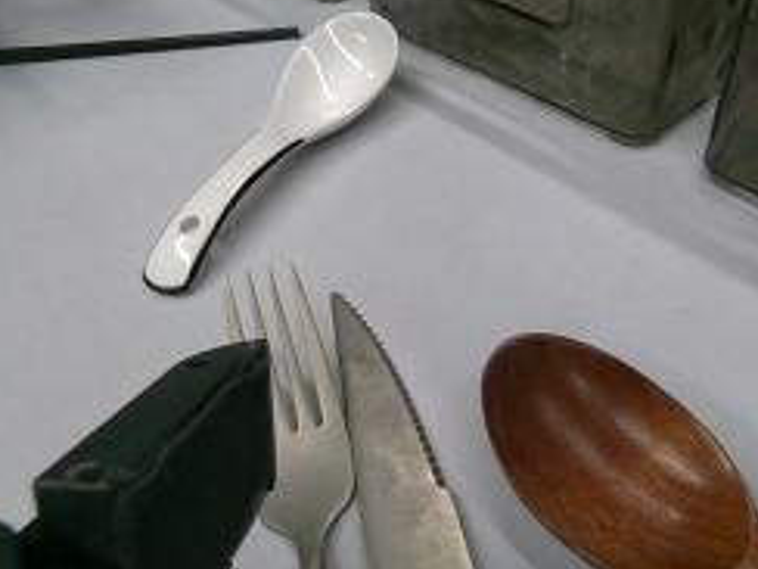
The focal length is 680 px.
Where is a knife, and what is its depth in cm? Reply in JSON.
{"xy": [420, 564], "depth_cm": 13.8}
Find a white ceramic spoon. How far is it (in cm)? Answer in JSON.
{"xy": [343, 63], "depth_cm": 24.7}
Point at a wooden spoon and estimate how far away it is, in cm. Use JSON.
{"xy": [616, 467], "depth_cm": 14.0}
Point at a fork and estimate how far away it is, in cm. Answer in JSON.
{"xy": [305, 502], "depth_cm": 14.7}
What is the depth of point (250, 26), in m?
0.309
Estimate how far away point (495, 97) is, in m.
0.256
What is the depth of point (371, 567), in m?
0.138
